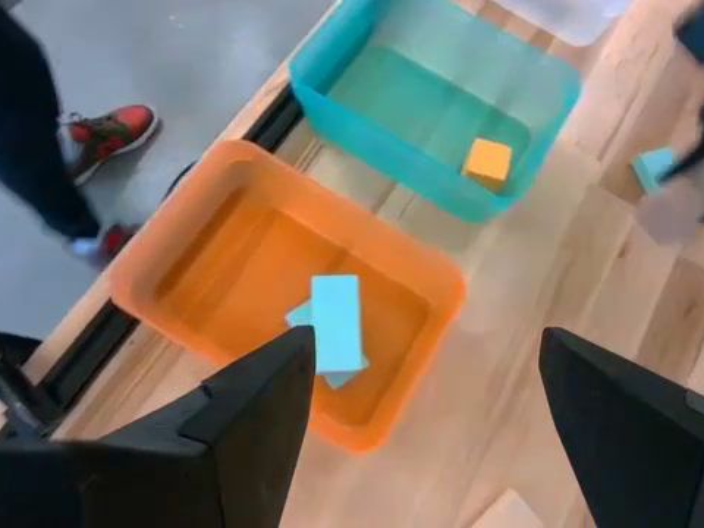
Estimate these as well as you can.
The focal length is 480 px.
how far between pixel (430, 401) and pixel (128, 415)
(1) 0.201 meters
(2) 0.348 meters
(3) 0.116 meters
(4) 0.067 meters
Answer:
1
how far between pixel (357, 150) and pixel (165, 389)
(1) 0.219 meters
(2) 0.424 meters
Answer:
1
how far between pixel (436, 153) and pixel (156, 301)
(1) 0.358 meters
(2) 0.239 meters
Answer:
2
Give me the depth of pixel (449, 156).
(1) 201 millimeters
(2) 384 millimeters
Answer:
2
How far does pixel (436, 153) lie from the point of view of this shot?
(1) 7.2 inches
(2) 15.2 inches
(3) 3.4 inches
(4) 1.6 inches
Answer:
2
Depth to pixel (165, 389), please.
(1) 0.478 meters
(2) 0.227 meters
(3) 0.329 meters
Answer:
3
